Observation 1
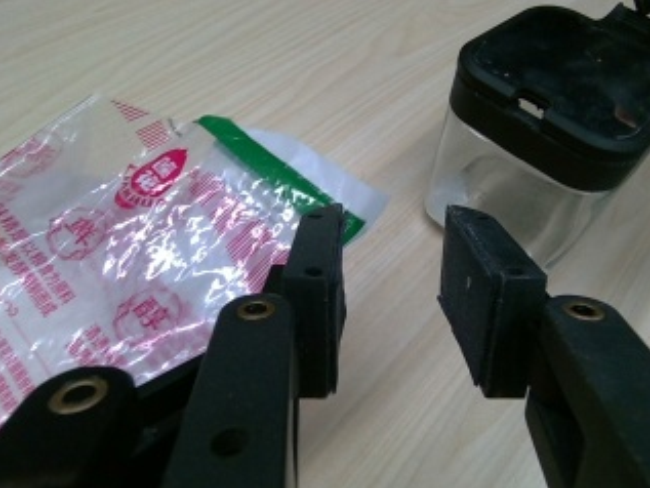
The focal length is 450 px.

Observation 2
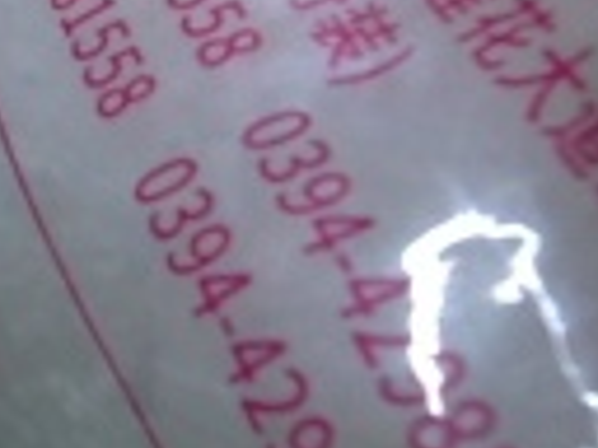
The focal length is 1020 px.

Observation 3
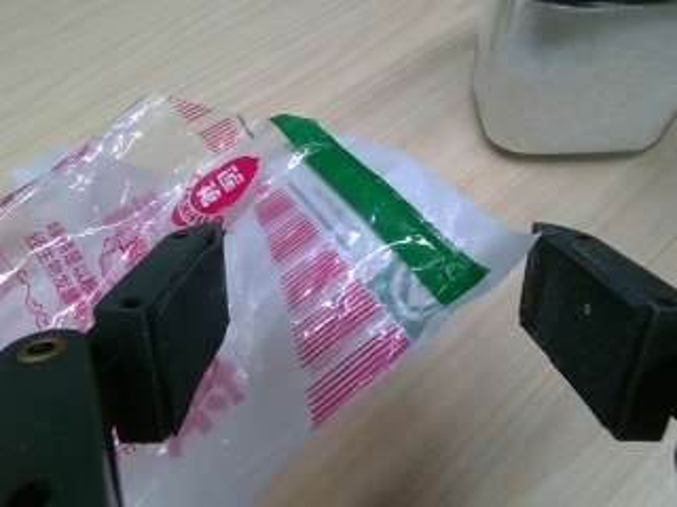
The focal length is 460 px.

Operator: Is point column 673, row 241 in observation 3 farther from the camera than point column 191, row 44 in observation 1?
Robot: no
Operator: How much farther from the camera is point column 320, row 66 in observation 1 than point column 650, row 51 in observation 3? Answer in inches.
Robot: 6.0 in
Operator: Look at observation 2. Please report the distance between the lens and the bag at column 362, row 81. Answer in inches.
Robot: approximately 2.7 in
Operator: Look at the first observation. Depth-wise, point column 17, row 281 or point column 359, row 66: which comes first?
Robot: point column 17, row 281
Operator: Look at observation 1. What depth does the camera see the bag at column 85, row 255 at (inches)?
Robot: approximately 6.1 in
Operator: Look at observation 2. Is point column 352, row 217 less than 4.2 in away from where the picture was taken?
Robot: yes
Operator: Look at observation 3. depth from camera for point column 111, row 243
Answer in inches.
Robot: approximately 5.3 in
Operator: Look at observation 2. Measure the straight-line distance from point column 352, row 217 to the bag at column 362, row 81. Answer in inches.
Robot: approximately 0.4 in
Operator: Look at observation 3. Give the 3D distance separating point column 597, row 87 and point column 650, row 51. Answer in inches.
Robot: approximately 0.7 in
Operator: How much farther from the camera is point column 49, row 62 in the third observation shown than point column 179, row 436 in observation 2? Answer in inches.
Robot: 8.2 in
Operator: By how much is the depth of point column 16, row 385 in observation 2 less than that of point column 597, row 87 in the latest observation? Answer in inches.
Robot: 3.7 in
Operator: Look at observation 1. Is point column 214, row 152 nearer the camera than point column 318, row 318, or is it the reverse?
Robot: point column 318, row 318
